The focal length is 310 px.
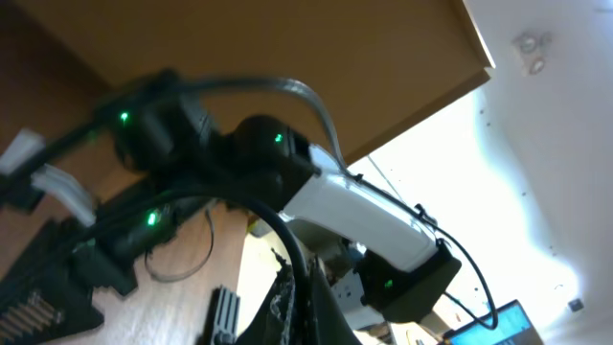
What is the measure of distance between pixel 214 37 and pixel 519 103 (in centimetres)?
272.5

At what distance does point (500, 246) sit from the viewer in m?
3.360

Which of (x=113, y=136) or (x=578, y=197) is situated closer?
(x=113, y=136)

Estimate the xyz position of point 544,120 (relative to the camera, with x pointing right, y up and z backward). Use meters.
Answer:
(2.036, 0.452, -2.639)

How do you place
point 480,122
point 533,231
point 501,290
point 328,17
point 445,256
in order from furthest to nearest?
1. point 501,290
2. point 533,231
3. point 480,122
4. point 328,17
5. point 445,256

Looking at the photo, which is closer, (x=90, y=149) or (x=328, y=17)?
(x=90, y=149)

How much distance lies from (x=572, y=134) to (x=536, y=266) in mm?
1638

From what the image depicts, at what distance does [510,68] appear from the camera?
243.8 centimetres

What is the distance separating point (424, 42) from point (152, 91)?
68.6 cm

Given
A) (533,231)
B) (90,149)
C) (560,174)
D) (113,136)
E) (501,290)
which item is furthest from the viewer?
(501,290)

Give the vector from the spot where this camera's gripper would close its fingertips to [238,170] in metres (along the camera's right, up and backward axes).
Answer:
(-0.055, 0.036, -0.159)

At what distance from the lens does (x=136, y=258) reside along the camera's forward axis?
0.849 feet

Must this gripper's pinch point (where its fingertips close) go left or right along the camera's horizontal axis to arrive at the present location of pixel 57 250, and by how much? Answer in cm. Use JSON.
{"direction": "left", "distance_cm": 16.6}

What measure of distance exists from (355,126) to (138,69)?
58.3 centimetres

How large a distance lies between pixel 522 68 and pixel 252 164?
291.5 centimetres

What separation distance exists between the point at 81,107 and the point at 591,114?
11.479ft

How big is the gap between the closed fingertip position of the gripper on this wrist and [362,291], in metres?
0.328

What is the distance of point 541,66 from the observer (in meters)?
2.426

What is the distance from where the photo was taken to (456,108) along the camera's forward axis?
102.53 inches

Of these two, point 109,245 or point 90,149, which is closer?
point 109,245

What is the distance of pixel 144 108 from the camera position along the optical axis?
0.756 ft

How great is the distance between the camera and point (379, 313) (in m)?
0.383

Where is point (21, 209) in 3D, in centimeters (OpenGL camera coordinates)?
(-20.2, -2.6, -21.8)

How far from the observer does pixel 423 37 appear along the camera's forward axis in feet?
2.391

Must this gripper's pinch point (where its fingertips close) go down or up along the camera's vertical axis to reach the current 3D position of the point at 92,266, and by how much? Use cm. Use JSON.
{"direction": "down", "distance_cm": 3.2}

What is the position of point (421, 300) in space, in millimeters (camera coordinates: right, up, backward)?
(134, -149, -362)

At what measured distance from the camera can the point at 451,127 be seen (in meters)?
2.691
